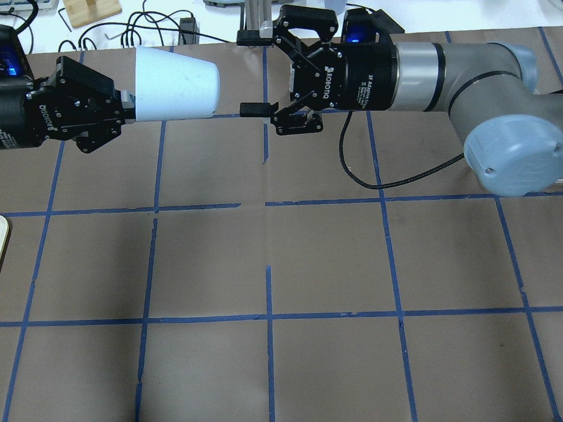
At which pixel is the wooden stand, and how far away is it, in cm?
(80, 13), 126.0 cm
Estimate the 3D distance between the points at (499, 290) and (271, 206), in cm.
47.2
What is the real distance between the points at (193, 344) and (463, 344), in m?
0.496
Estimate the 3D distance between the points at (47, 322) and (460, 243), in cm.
83.7
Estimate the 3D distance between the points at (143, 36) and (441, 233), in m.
0.982
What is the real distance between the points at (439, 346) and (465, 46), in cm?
53.1
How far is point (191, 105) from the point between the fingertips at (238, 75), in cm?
7.8
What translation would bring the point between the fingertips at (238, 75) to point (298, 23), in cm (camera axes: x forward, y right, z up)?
-5.9, 6.3, 3.4
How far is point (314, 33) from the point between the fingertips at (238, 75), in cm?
9.9
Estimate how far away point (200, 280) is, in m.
0.824
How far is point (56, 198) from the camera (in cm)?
91.5
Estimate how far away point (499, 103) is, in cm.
38.2
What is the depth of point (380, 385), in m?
0.724
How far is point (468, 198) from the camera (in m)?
0.864
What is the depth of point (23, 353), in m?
0.781
